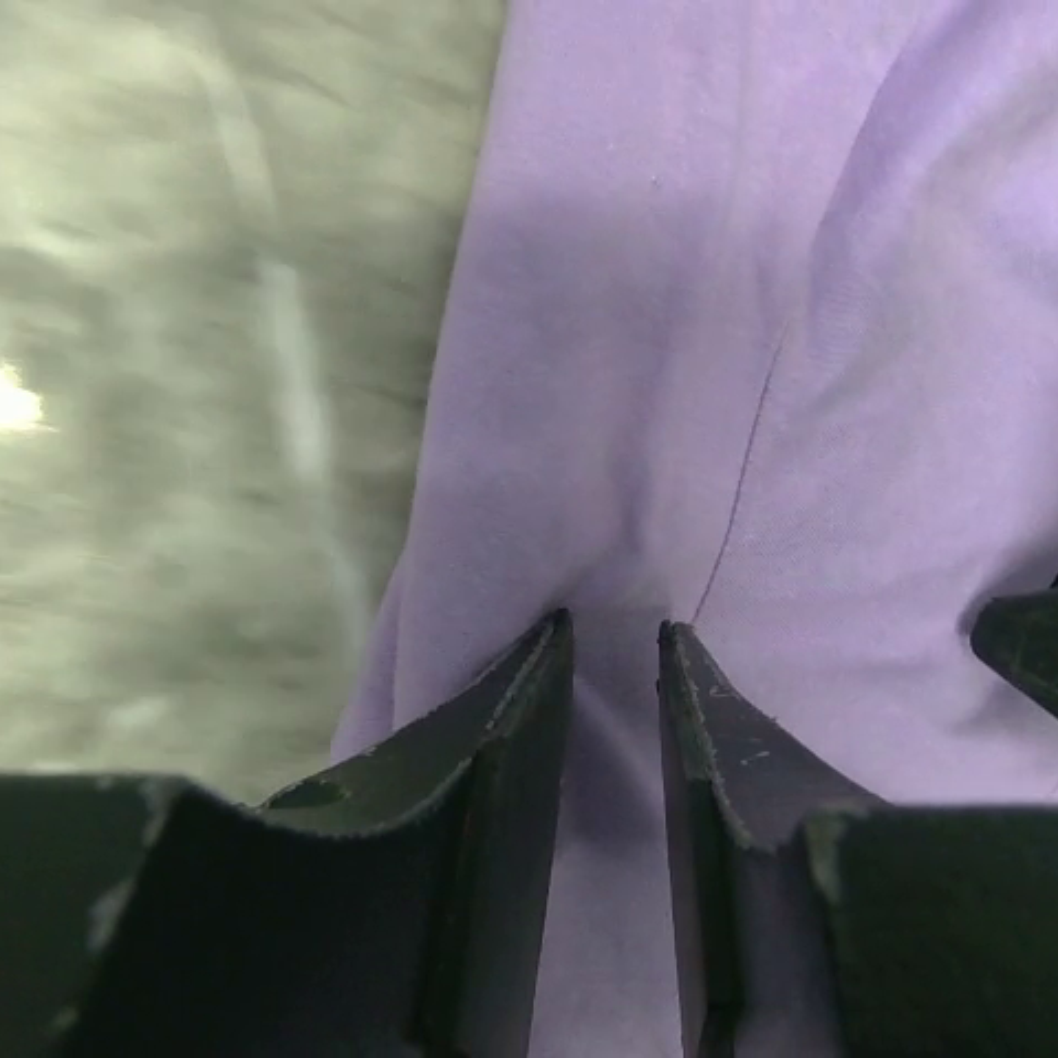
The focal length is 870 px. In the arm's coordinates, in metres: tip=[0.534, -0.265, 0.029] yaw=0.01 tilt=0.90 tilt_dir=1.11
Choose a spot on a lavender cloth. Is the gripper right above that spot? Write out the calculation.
Lavender cloth: pixel (865, 314)
Spot straight below the gripper: (596, 630)
Offset right in the image ≈ 0.053 m
Offset up in the image ≈ 0.058 m
Image right, in the arm's axes = (cos(yaw), sin(yaw)) = (cos(0.01), sin(0.01)) = (1.000, 0.010)
Image up, in the arm's axes = (-sin(yaw), cos(yaw)) = (-0.010, 1.000)
Move = offset right × image right + offset up × image up = 0.053 × (1.000, 0.010) + 0.058 × (-0.010, 1.000) = (0.052, 0.059) m
Target = tip + move = (0.534, -0.265) + (0.052, 0.059) = (0.586, -0.206) m
Distance to move = √(0.052² + 0.059²) = 0.079 m
Lined up (within 0.02 m)? 0.079 ≥ 0.02, so no
